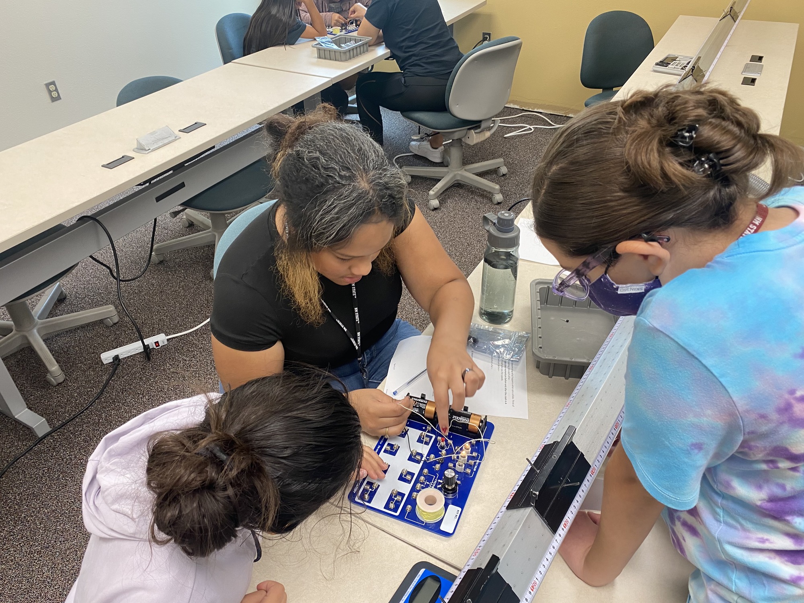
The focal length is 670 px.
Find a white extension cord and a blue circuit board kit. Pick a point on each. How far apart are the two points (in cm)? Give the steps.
White extension cord: pixel (148, 342), depth ~ 214.4 cm
Blue circuit board kit: pixel (426, 473), depth ~ 104.0 cm
Offset across the image ~ 85.8 cm
Depth offset = 214.4 - 104.0 = 110.4 cm
Distance = sqrt(offset across the image**2 + depth offset**2) = sqrt(85.8**2 + 110.4**2) = 139.8 cm
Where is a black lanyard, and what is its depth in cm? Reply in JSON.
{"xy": [356, 332], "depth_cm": 133.0}
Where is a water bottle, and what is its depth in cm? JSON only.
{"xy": [499, 267], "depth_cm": 132.7}
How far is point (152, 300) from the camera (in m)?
2.401
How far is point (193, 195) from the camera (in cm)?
217.9
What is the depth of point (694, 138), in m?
0.789
